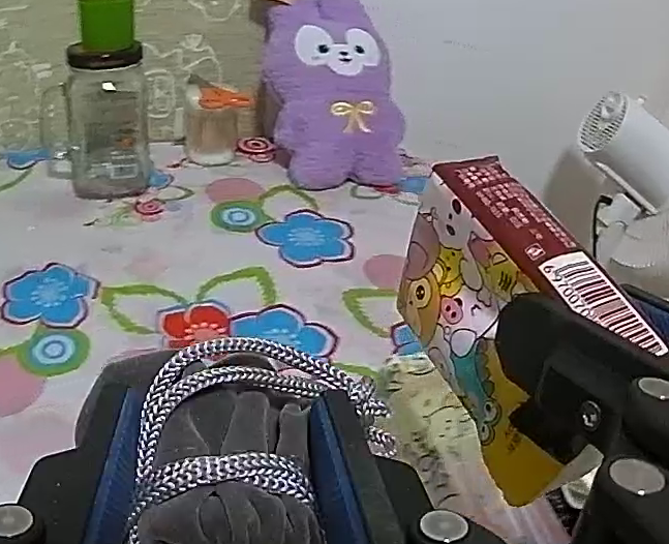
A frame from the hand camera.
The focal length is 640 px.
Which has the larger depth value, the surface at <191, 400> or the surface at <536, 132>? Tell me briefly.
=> The surface at <536, 132> sits farther back.
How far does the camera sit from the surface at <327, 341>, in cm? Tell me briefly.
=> Looks like 42.6 centimetres.
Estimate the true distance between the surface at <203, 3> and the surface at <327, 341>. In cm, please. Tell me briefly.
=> 40.9 centimetres or so.
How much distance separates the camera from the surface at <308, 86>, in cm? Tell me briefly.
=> Roughly 60.1 centimetres from the viewpoint.
